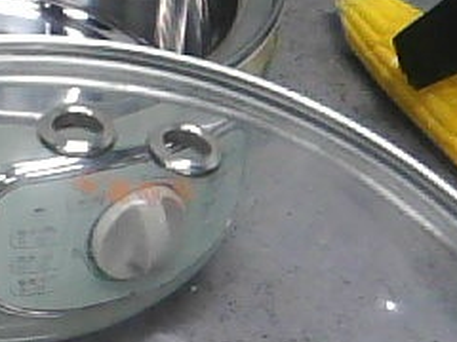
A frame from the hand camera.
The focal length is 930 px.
Would the knob @ 138,232 mostly fit inside a crop of the image's right half?
=> no
If a pan meant to centre the knob @ 138,232 went the right way but far too far, which edge of the view would the knob @ 138,232 drift toward, left or right?
=> right
